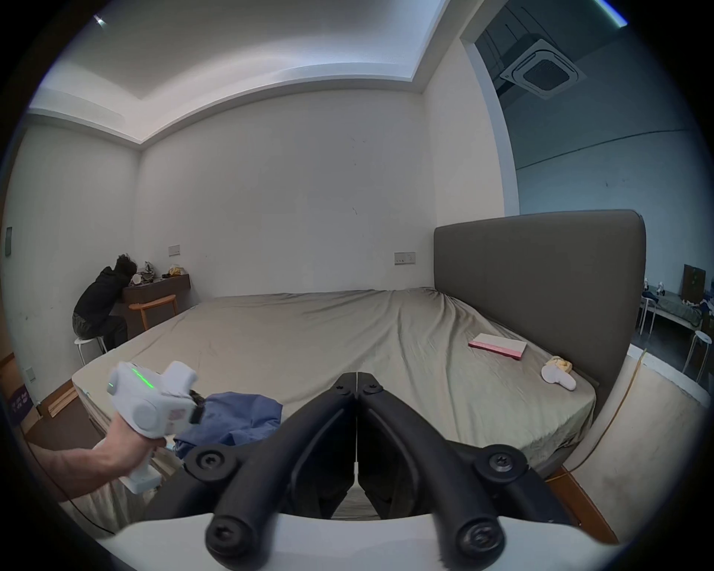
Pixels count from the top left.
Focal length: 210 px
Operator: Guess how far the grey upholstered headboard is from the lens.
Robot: 0.58 m
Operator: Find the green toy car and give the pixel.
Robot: I can't answer that: there isn't a green toy car in the photo.
